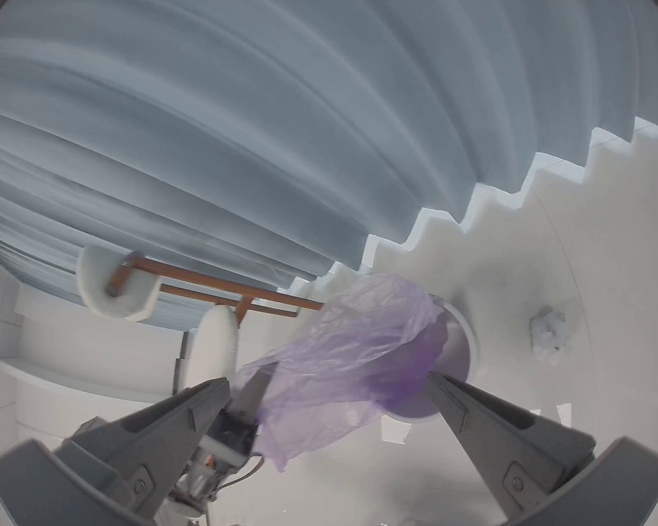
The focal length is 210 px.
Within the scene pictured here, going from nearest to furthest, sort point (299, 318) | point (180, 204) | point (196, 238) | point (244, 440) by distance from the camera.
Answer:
point (244, 440), point (180, 204), point (196, 238), point (299, 318)

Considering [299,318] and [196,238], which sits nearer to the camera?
[196,238]

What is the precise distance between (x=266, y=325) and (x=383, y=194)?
962 millimetres

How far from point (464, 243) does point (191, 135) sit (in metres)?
0.730

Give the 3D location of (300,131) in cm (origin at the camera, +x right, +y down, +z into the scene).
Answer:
(-5.4, -25.3, 37.5)

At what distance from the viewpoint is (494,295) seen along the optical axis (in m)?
0.438

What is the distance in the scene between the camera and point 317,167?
42.0 centimetres

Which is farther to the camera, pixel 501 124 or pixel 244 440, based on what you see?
pixel 501 124

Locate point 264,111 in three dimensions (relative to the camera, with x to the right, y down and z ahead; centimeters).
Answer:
(-11.4, -27.2, 32.7)

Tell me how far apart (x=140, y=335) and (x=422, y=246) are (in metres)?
3.383

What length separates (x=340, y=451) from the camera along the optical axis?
21.83 inches

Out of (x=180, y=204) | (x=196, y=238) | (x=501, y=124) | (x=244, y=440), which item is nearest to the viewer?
(x=244, y=440)

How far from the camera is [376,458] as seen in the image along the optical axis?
47.0 cm

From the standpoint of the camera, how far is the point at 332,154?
0.423 meters

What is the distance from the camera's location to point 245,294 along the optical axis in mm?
519

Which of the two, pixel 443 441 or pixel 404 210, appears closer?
pixel 443 441

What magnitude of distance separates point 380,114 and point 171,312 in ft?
7.137

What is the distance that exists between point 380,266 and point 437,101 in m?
0.520

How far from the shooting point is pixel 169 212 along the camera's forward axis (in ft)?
1.628

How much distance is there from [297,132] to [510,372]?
2.223 feet

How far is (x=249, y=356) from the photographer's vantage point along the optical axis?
1.225m

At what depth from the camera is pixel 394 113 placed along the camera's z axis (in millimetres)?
292

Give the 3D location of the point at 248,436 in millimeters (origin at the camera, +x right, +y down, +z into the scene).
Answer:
(-78, 166, 160)
